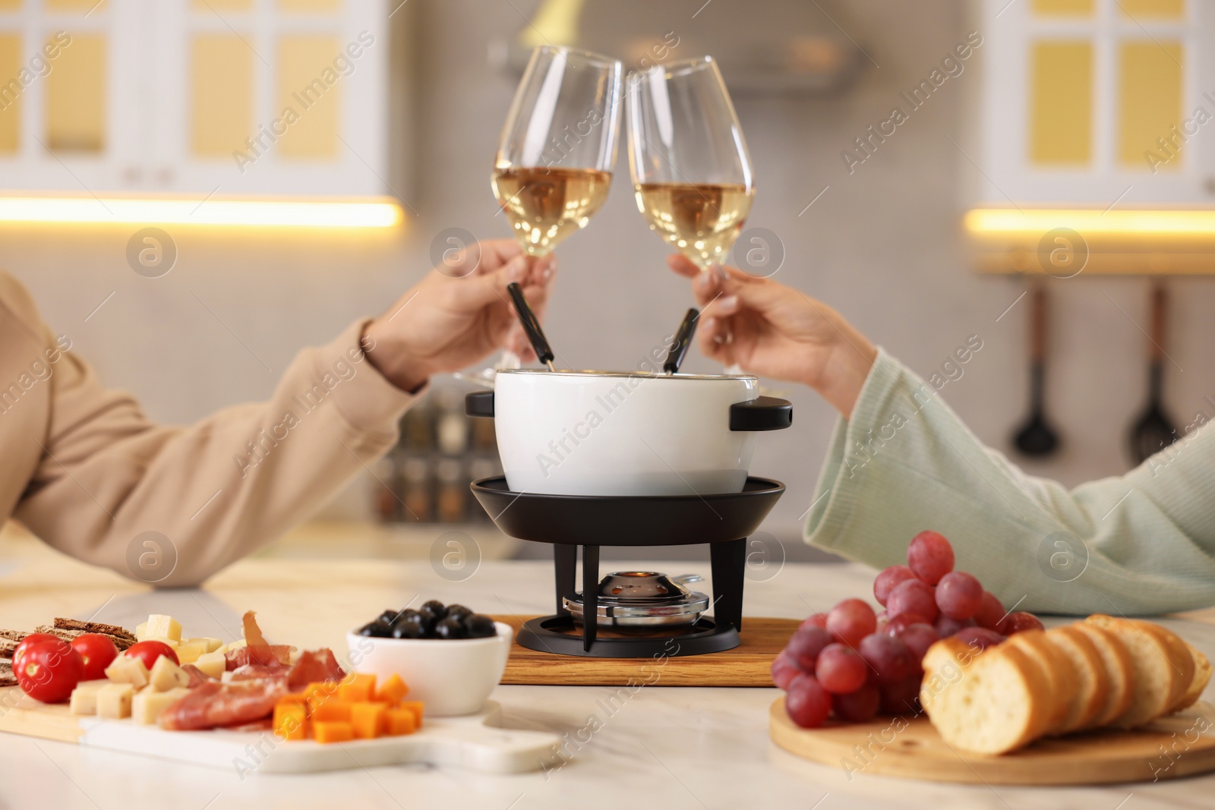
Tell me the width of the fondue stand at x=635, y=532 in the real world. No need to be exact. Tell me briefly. It's about 204 mm across.
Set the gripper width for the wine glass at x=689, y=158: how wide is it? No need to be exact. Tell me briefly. Roughly 87 mm.
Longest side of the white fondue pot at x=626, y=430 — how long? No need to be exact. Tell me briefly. 210 mm.
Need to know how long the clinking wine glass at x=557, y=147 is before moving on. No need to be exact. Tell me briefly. It comes to about 239 mm.
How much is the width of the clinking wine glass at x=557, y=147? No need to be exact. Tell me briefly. Looks like 86 mm.
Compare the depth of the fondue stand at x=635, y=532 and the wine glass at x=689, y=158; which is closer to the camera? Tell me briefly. It's the fondue stand.
